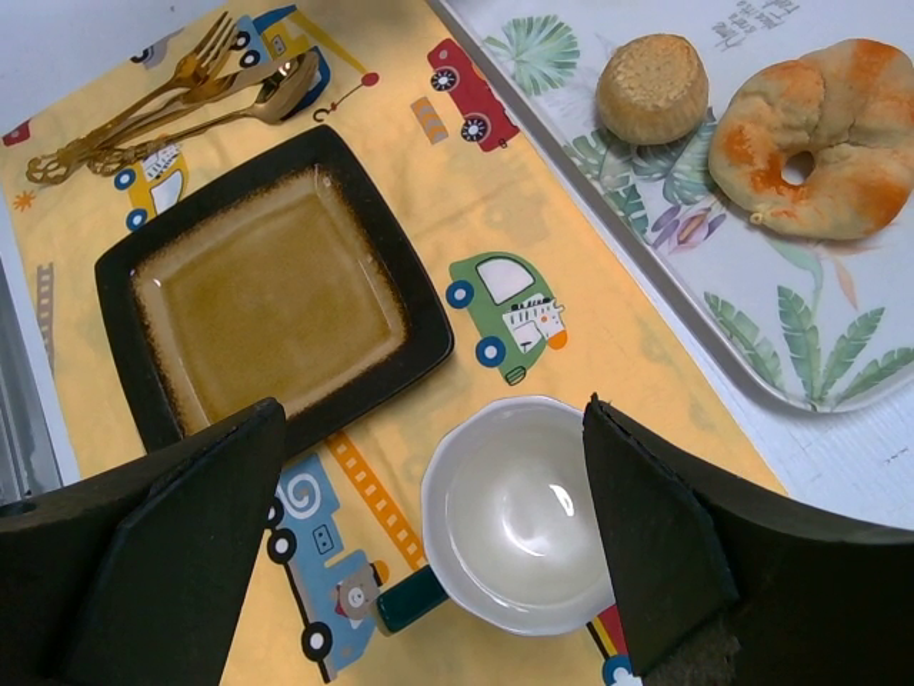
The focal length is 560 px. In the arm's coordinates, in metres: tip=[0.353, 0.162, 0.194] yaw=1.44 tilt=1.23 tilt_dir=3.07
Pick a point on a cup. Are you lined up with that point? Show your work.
Cup: pixel (509, 520)
Where the gripper would land if it went straight down: (467, 454)
Offset right in the picture ≈ 0.011 m
Offset up in the picture ≈ -0.022 m
Picture right, in the arm's axes = (cos(yaw), sin(yaw)) = (cos(1.44), sin(1.44)) = (0.130, 0.991)
Picture up, in the arm's axes = (-sin(yaw), cos(yaw)) = (-0.991, 0.130)
Move = offset right × picture right + offset up × picture up = 0.011 × (0.130, 0.991) + (-0.022) × (-0.991, 0.130) = (0.023, 0.008) m
New position = tip + move = (0.353, 0.162) + (0.023, 0.008) = (0.376, 0.170) m
Distance to move = √(0.023² + 0.008²) = 0.024 m
Lined up (within 0.02 m)? 0.024 ≥ 0.02, so no
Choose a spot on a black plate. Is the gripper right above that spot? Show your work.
Black plate: pixel (426, 346)
Where the gripper would land if it went straight down: (467, 454)
Offset right in the picture ≈ -0.035 m
Offset up in the picture ≈ 0.074 m
Picture right, in the arm's axes = (cos(yaw), sin(yaw)) = (cos(1.44), sin(1.44)) = (0.130, 0.991)
Picture up, in the arm's axes = (-sin(yaw), cos(yaw)) = (-0.991, 0.130)
Move = offset right × picture right + offset up × picture up = -0.035 × (0.130, 0.991) + 0.074 × (-0.991, 0.130) = (-0.078, -0.025) m
New position = tip + move = (0.353, 0.162) + (-0.078, -0.025) = (0.275, 0.137) m
Distance to move = √((-0.078)² + (-0.025)²) = 0.082 m
Lined up (within 0.02 m)? 0.082 ≥ 0.02, so no
